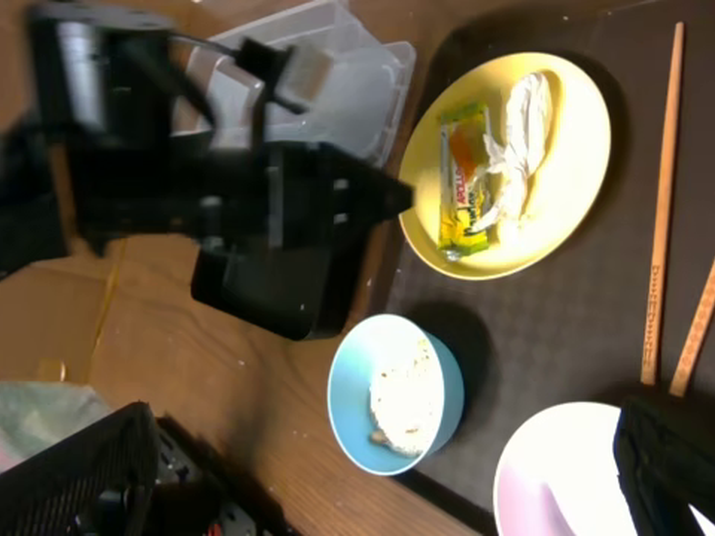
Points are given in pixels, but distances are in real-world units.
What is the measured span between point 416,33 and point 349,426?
0.394 metres

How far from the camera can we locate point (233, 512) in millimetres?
522

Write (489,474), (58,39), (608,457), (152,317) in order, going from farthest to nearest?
1. (152,317)
2. (489,474)
3. (608,457)
4. (58,39)

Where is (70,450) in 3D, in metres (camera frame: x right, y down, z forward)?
(-0.045, 0.029, 0.078)

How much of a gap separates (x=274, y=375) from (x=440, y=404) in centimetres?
23.7

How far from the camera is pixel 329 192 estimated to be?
29.8cm

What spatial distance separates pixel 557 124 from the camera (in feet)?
1.173

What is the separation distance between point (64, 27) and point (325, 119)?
245 millimetres

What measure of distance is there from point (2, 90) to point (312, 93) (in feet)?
2.542

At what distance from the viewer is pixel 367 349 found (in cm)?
41.6

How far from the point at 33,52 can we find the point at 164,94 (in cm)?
5.7

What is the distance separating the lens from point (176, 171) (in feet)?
0.880

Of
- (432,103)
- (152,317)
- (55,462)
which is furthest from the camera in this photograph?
(152,317)

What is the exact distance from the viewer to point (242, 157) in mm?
280

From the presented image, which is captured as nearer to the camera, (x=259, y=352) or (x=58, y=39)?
(x=58, y=39)

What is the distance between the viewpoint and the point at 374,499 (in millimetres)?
414

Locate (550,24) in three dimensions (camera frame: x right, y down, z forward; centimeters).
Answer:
(15.7, -19.7, 38.2)

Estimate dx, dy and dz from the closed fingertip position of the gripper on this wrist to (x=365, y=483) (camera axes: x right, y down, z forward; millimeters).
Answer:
(4, 155, 329)

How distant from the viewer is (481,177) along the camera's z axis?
38.9cm

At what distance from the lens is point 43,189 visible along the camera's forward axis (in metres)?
0.250

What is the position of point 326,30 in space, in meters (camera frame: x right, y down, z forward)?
(-0.031, -0.244, 0.494)

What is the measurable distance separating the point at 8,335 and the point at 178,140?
0.846m

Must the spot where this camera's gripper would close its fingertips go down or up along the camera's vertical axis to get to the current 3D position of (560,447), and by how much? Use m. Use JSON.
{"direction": "down", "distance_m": 0.075}

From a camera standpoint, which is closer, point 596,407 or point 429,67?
point 596,407

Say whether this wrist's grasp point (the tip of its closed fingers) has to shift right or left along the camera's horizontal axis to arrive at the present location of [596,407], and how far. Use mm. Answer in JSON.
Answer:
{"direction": "right", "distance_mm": 128}

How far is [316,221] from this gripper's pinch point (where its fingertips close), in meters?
0.216

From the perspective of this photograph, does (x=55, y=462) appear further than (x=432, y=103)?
No
